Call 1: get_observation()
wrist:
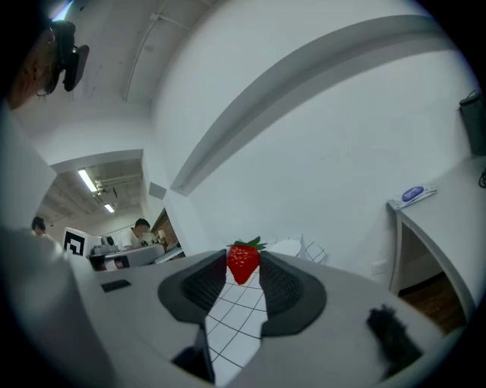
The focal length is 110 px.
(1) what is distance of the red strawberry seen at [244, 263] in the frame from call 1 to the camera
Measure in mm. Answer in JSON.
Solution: {"result_mm": 98}
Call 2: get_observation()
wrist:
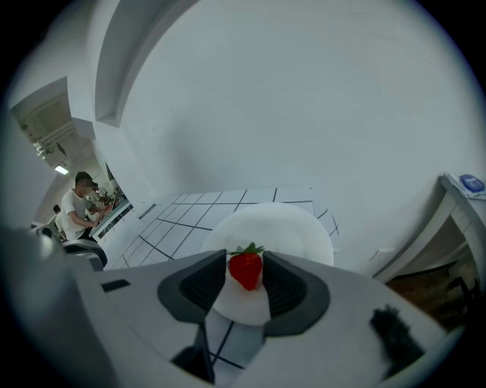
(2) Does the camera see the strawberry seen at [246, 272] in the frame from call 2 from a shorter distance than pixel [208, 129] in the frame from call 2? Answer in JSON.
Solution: {"result": true}
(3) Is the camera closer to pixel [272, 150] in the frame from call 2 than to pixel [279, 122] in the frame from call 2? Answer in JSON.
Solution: {"result": false}
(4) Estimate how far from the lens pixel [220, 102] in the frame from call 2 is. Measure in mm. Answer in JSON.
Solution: {"result_mm": 236}
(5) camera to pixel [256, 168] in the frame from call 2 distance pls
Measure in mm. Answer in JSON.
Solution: {"result_mm": 311}
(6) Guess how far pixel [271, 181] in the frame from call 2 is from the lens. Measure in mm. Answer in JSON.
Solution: {"result_mm": 314}
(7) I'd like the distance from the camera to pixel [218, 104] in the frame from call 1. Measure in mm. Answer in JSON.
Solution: {"result_mm": 527}
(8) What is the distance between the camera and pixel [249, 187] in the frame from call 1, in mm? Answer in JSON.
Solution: {"result_mm": 724}
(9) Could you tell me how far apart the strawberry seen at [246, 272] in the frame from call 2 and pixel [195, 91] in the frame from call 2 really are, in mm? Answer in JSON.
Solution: {"result_mm": 404}
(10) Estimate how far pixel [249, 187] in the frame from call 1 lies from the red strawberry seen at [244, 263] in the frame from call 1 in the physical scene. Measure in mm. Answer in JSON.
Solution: {"result_mm": 636}
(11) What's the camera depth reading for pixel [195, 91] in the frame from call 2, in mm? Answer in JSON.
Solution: {"result_mm": 236}
